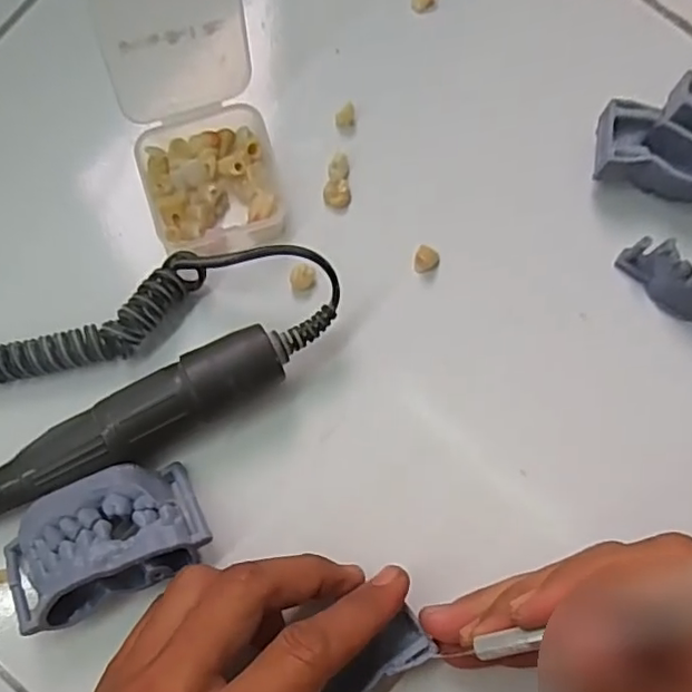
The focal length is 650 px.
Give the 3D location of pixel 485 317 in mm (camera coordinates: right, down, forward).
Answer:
(57, -8, 296)

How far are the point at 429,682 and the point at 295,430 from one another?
11.5 cm

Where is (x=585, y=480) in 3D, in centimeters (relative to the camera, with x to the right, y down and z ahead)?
(9.7, 5.8, 27.5)

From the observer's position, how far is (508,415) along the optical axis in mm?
282

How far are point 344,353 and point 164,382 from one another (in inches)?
3.05

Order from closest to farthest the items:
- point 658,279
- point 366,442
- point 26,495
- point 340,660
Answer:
point 340,660, point 26,495, point 366,442, point 658,279

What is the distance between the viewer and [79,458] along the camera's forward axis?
0.236 meters

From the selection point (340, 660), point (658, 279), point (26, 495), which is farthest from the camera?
point (658, 279)

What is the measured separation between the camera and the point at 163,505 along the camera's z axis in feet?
0.784

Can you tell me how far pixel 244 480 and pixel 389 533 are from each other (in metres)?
0.064

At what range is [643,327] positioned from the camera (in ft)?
0.978

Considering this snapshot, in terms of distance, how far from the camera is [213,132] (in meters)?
0.301

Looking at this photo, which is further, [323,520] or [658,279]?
[658,279]

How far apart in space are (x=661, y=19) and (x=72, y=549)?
1.118ft

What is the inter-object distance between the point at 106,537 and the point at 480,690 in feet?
0.520

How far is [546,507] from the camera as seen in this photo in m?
0.270

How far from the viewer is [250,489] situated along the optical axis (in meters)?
0.261

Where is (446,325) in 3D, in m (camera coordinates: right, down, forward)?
(0.040, -0.005, 0.292)

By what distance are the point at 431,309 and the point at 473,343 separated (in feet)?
0.075

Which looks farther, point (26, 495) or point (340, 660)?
point (26, 495)

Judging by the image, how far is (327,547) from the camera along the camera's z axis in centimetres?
25.5

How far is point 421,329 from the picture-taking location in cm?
28.9

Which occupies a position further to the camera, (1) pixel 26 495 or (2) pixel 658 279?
(2) pixel 658 279
